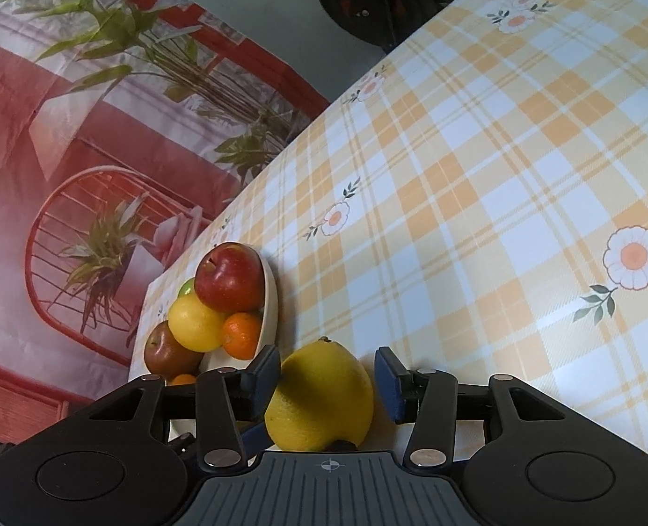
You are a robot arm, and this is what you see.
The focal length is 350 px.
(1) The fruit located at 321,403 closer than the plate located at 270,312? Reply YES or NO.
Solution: YES
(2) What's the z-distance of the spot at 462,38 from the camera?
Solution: 25.3 centimeters, roughly.
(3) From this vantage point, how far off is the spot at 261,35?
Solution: Around 112.3 centimeters.
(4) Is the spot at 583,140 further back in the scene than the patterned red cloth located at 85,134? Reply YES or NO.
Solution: NO
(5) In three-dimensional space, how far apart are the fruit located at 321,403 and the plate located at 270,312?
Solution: The distance is about 13.1 centimeters.
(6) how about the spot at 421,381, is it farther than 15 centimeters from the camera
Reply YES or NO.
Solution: NO
